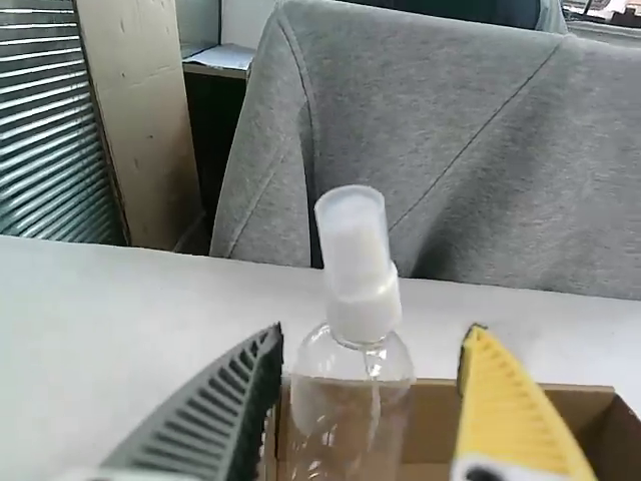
How much farther into the scene does pixel <80, 129> lie than pixel <313, 194>? Tell me briefly.
Around 55.9 centimetres deeper.
is pixel <444, 147> nearer to camera compared to pixel <210, 96>
Return a boolean.
True
Need the closer of pixel <98, 65> and pixel <397, 174> to the camera. Tell me briefly.
Pixel <397, 174> is closer to the camera.
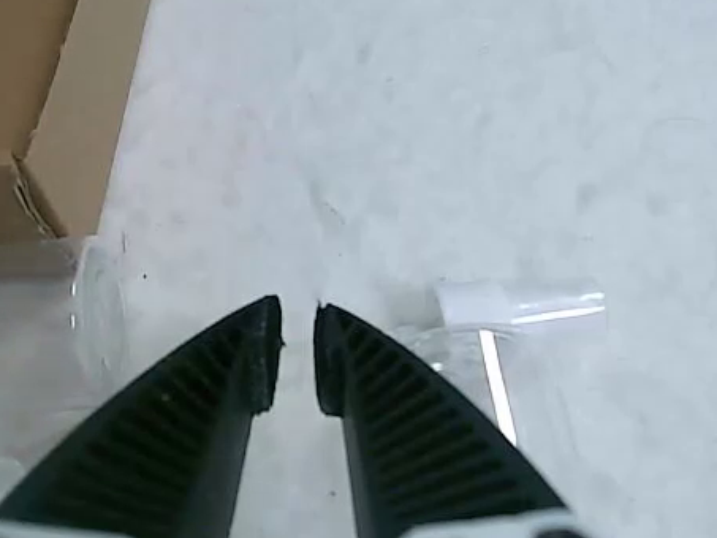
How much farther into the scene does the white tabletop @ <519, 43> lie than pixel <667, 258>? Tell me briefly.
Around 4.8 centimetres deeper.
is pixel <162, 421> nearer to camera compared to pixel <266, 227>
Return a boolean.
True
Need the closer of pixel <257, 73> and pixel <193, 445> to the camera. Tell me briefly.
Pixel <193, 445> is closer to the camera.
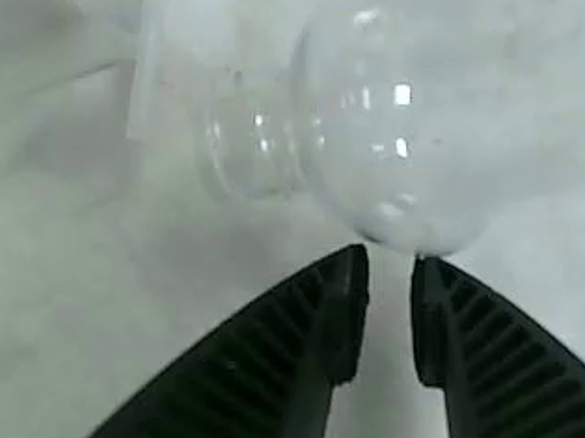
How much farther into the scene does pixel <582, 254> lie than pixel <494, 314>? Tell me briefly.
Around 4.9 centimetres deeper.
is pixel <136, 2> nearer to camera compared to pixel <429, 321>
Return a boolean.
False
Need the closer of pixel <321, 328> and pixel <371, 0> to the camera. Tell me briefly.
Pixel <321, 328> is closer to the camera.
